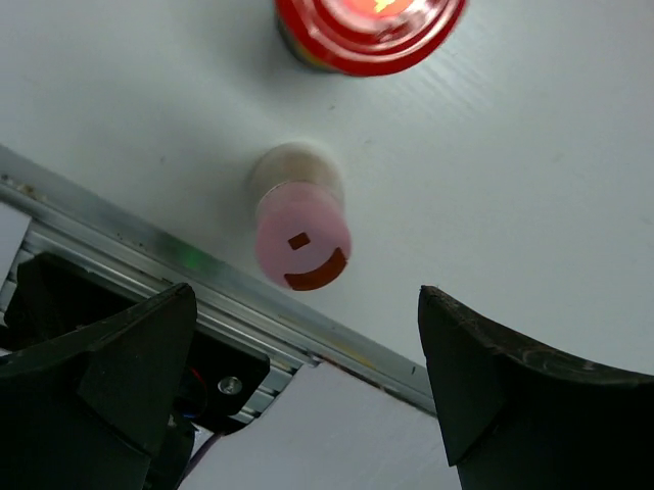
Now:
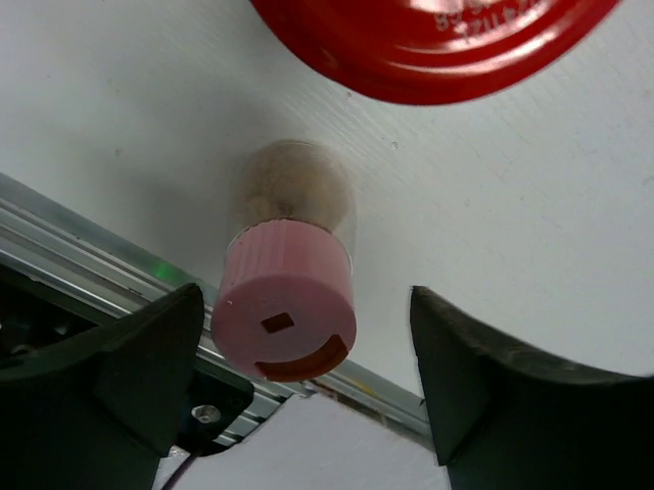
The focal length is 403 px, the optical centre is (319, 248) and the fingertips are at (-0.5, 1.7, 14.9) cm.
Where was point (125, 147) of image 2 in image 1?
[166, 155]
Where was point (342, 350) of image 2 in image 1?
[343, 260]
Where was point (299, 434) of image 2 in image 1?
[310, 405]
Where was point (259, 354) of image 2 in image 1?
[286, 267]
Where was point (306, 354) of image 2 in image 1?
[318, 265]
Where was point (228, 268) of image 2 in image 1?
[262, 212]
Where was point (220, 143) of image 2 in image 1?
[238, 148]
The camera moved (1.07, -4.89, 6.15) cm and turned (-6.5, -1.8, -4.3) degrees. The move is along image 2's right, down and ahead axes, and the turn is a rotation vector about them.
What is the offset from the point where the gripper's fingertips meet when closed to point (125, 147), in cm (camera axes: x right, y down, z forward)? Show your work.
Same point in image 1: (166, 155)
Lens distortion: small
With the camera's turn undone = (166, 155) rotated by (6.5, 1.8, 4.3) degrees = (185, 96)
Parallax in x = 185 - 125 = 60 px
Pixels from centre = 185 - 319 = -134 px
Depth = (focal length * move right - pixels from centre * move ahead) / parallax = (403 * 1.07 - (-134) * 6.15) / 60 = (431.21 - (-824.1)) / 60 = 1255.31 / 60 = 20.9 cm
Right of the camera = (x - centre x) * depth / focal length = (125 - 319) * 20.9 / 403 = -10.1 cm
Down from the camera = (y - centre y) * depth / focal length = (147 - 248) * 20.9 / 403 = -5.2 cm
From the fingertips = (right, down, depth) - fingertips = (-10.1, -5.2, 20.9) - (-0.5, 1.7, 14.9) = (-9.6, -6.9, 6.0) cm
If I closed now, would that point be between the fingertips? no
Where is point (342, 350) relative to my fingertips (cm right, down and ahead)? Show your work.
Same point in image 1: (343, 260)
Lens distortion: small
With the camera's turn undone = (343, 260) rotated by (6.5, 1.8, 4.3) degrees = (357, 216)
Parallax in y = 216 - 350 = -134 px
Pixels from centre = 216 - 248 = -32 px
Depth = (focal length * move down - pixels from centre * move ahead) / parallax = (403 * (-4.89) - (-32) * 6.15) / (-134) = (-1970.67 - (-196.8)) / (-134) = -1773.87 / (-134) = 13.2 cm
Right of the camera = (x - centre x) * depth / focal length = (342 - 319) * 13.2 / 403 = 0.8 cm
Down from the camera = (y - centre y) * depth / focal length = (350 - 248) * 13.2 / 403 = 3.3 cm
From the fingertips = (right, down, depth) - fingertips = (0.8, 3.3, 13.2) - (-0.5, 1.7, 14.9) = (1.3, 1.6, -1.7) cm
If I closed now, would that point be between the fingertips? yes
